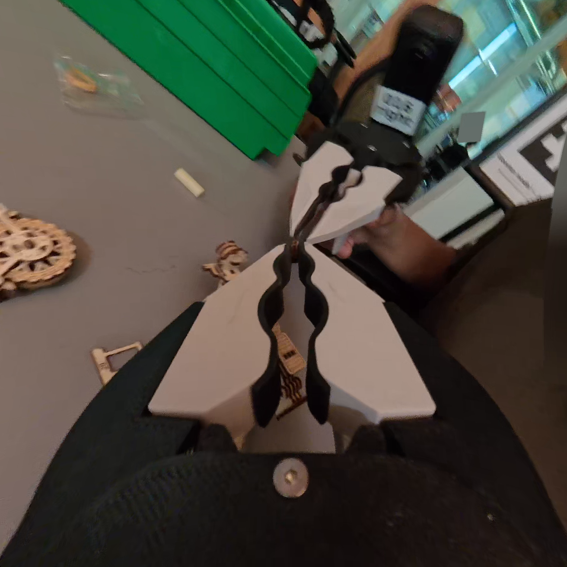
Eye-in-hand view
**Question:** If I'm looking through this camera, how far away is the grey table at [55, 167]? Answer in a sentence.
**Answer:** The grey table at [55, 167] appears at a camera distance of 18.9 cm.

**Question:** the depth at the wooden geared model at [16, 252]? Answer in a sentence.
**Answer:** From the lens, the wooden geared model at [16, 252] is about 13.9 cm away.

**Question:** Looking at this photo, what's the depth of the white peg at [189, 182]? Answer in a sentence.
**Answer:** The image puts the white peg at [189, 182] at a depth of 25.3 cm.

**Question:** Is the distance from the camera to the surface at [370, 56] greater than the distance to the surface at [121, 207]? Return a boolean.
**Answer:** true

